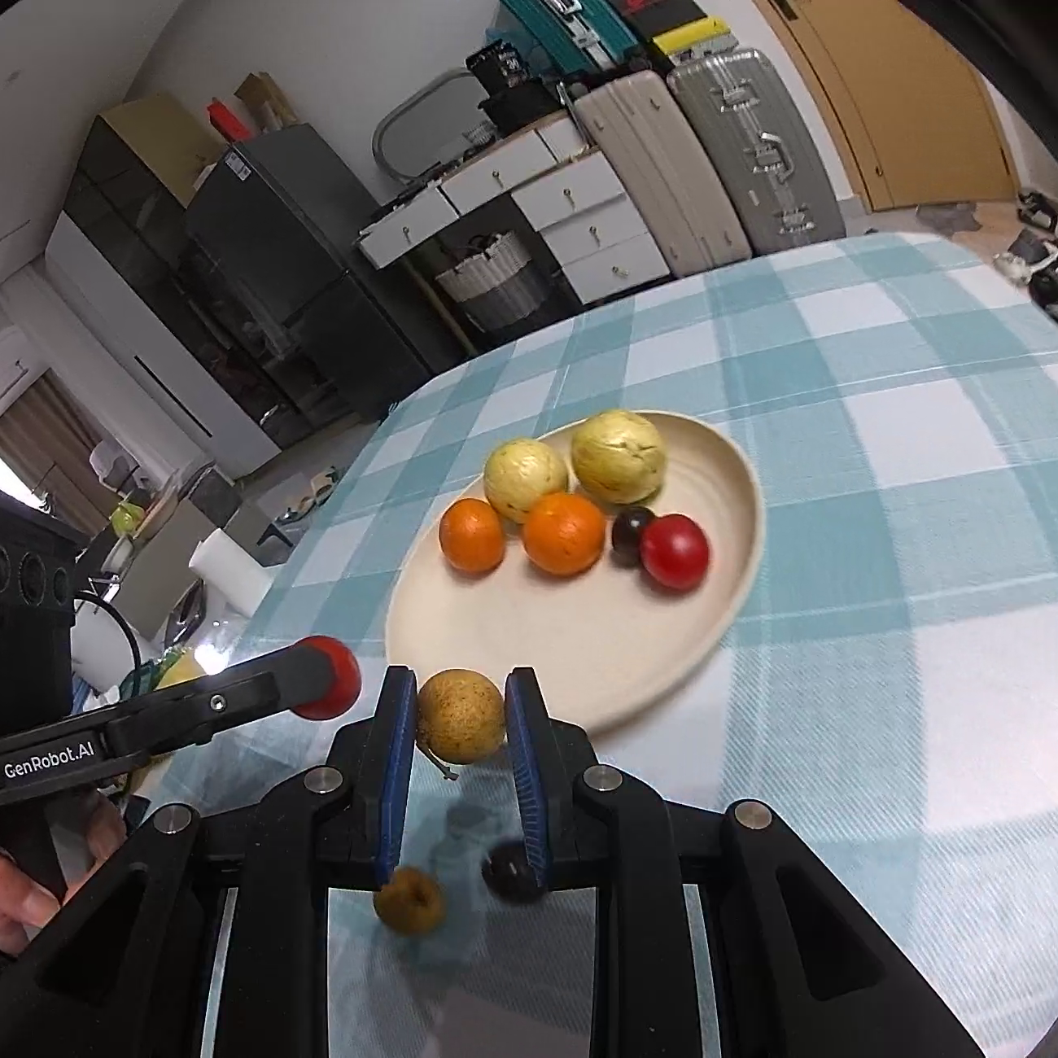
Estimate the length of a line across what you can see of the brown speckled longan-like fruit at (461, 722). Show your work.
Actual size ≈ 2.4 cm
Edge pixels: (461, 669), (461, 766)
Size in pixels = 766 - 669 = 97 px
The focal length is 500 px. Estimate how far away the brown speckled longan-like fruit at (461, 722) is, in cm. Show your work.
Depth = focal length · actual size / size in pixels = 500 · 2.4 / 97 = 12.4 cm
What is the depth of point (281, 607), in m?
0.441
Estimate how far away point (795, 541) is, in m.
0.177
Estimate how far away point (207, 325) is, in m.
2.340
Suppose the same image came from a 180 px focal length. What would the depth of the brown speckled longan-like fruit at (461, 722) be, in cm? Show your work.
Depth = focal length · actual size / size in pixels = 180 · 2.4 / 97 = 4.5 cm
